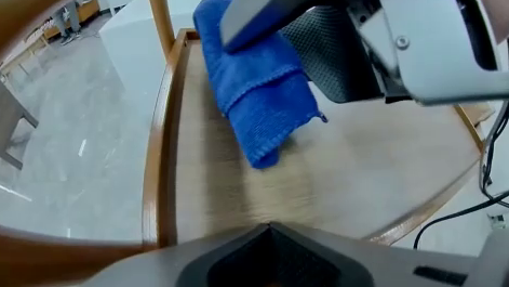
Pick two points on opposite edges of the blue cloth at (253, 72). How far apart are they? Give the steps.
Physical size ≈ 6.5 cm
Endpoints: (213, 92), (296, 51)
Size in pixels = √((296 − 213)² + (92 − 51)²) = 93 px
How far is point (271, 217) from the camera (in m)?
0.121
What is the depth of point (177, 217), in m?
0.108
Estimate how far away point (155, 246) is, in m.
0.085
